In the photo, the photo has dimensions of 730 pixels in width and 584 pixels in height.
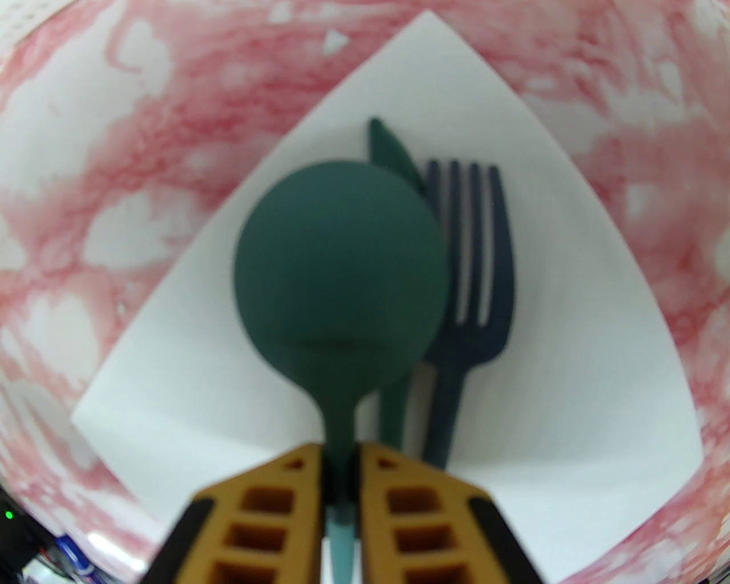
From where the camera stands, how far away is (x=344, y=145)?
8.8cm

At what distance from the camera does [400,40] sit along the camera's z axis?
0.08 metres

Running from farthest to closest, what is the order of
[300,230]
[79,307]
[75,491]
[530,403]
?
[75,491]
[79,307]
[530,403]
[300,230]

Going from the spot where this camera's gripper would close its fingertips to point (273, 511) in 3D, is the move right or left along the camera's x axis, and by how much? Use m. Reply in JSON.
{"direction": "left", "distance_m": 0.017}

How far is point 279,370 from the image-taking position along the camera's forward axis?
0.233 feet

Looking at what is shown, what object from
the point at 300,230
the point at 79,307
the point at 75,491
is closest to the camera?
the point at 300,230

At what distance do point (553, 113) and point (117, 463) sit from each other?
20.0cm

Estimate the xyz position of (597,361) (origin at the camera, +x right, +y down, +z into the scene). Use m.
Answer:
(0.072, 0.024, 0.086)

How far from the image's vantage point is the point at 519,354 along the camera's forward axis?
90 mm

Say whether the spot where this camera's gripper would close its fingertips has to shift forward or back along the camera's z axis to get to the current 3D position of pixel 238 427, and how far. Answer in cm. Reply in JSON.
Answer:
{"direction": "forward", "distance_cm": 1.8}

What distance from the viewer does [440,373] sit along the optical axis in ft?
0.27

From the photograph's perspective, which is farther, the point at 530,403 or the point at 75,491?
the point at 75,491

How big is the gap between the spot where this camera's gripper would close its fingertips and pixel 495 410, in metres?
0.04

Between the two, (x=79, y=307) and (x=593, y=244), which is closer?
(x=593, y=244)

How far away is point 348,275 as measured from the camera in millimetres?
69

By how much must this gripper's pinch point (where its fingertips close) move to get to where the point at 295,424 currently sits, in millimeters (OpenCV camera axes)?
(-16, -6, 14)

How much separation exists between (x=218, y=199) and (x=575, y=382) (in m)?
0.11

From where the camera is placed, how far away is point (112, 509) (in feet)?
0.46

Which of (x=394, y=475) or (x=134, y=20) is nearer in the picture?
(x=394, y=475)

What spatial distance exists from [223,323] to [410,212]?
0.06 meters

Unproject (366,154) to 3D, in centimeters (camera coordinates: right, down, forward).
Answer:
(0.6, -2.9, 8.8)

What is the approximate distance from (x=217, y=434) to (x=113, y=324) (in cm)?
5.2

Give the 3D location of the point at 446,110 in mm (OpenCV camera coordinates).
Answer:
(25, -39, 83)

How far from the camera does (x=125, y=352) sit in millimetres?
112

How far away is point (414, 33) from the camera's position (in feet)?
0.26

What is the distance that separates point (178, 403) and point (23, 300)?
97 mm

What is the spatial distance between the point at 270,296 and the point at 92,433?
0.13 metres
